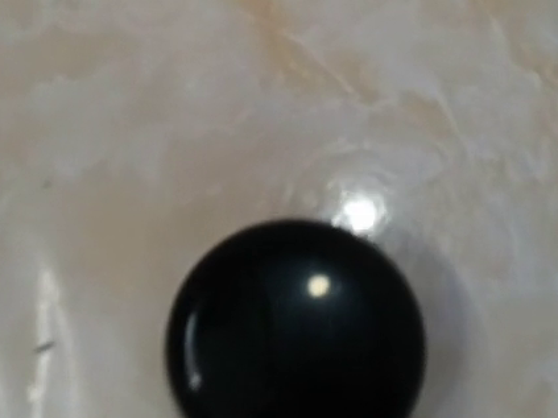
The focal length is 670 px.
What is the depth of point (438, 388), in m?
0.129
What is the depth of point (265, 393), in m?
0.115
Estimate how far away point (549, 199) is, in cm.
13.7
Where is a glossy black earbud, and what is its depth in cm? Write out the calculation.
Location: (297, 331)
Edges: (166, 338), (424, 338)
Size in the image = 424 - 166 = 258 px
True size ~ 4.8 cm
Distance from the camera = focal length * true size / size in the image = 670 * 4.8 / 258 = 12.5 cm
